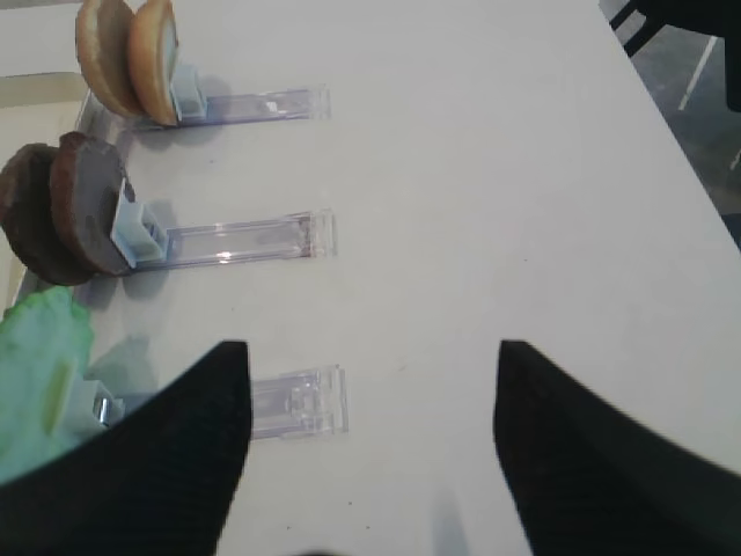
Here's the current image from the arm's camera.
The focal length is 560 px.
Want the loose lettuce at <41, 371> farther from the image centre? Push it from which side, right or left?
right
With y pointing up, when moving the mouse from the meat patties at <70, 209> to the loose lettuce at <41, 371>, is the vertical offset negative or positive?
negative
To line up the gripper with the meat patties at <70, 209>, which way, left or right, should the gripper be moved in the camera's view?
left
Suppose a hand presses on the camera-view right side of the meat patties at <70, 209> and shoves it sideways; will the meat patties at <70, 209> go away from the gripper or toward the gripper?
away from the gripper
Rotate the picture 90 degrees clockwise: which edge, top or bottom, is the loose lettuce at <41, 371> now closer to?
top
